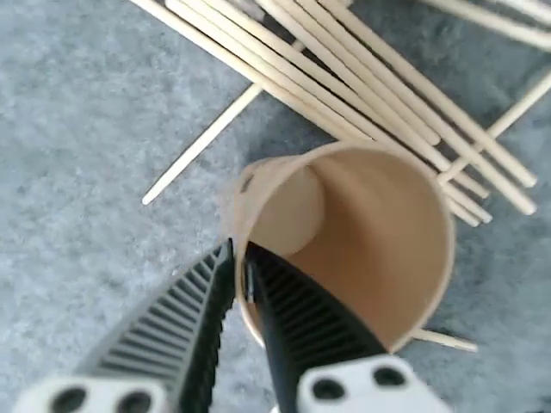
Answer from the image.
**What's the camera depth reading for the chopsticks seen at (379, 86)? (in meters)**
Close to 0.189 metres.

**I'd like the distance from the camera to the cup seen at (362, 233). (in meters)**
Maybe 0.187 metres.

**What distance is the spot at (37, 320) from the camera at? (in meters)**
Roughly 0.247 metres.

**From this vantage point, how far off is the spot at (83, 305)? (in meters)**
0.241 metres, roughly.

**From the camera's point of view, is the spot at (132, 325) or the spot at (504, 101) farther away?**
The spot at (504, 101) is more distant.

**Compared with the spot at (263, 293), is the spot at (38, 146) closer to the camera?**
no

